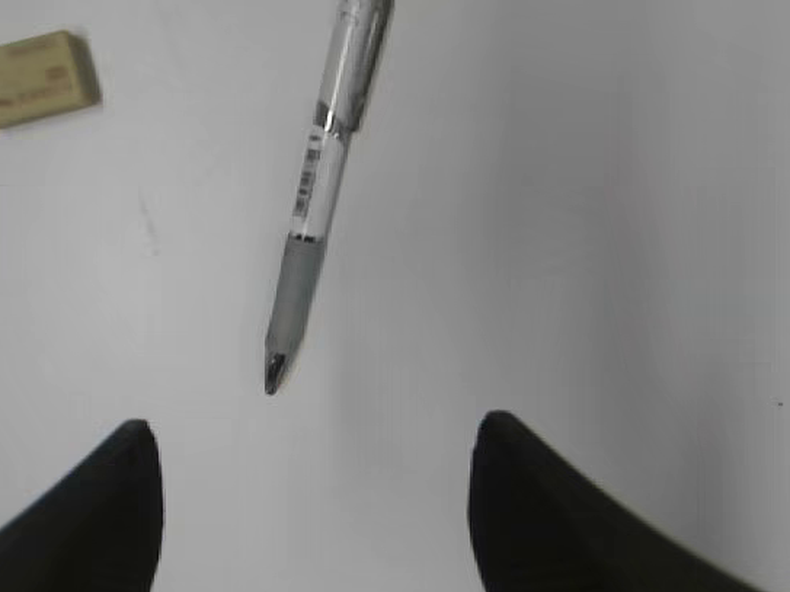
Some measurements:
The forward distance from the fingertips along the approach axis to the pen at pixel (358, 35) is 0.12 meters.
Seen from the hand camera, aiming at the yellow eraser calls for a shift up.
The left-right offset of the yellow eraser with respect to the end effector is 0.08 meters left.
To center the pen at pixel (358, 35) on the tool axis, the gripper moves 0.01 meters right and 0.06 meters up.
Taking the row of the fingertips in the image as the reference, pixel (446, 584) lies below it.
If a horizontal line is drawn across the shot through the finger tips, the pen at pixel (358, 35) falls above it.
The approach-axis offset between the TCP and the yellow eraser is 0.12 meters.
